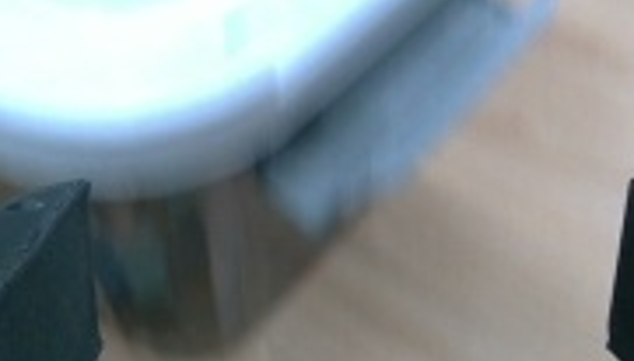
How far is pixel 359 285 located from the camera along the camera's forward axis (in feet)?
0.848

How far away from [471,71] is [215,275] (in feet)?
0.276

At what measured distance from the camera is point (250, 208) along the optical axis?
19.0 centimetres

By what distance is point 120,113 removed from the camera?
13.2cm

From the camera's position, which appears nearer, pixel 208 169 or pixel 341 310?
pixel 208 169

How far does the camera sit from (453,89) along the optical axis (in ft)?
0.526

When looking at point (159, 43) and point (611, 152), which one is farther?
point (611, 152)

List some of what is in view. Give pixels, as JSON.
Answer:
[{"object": "grey latch", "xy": [411, 113]}]

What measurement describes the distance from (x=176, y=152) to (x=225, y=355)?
12.2 centimetres

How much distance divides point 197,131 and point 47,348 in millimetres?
61

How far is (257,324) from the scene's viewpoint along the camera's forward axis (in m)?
0.244

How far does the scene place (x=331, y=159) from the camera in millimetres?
160

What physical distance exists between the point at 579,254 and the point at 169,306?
148 mm

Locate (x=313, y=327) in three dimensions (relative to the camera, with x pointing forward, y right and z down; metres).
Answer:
(0.248, -0.001, 0.048)

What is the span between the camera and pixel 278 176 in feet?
0.512

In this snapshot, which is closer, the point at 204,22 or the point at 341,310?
the point at 204,22

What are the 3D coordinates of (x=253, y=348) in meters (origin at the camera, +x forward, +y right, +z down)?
(0.243, -0.020, 0.054)

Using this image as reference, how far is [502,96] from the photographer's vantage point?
319mm
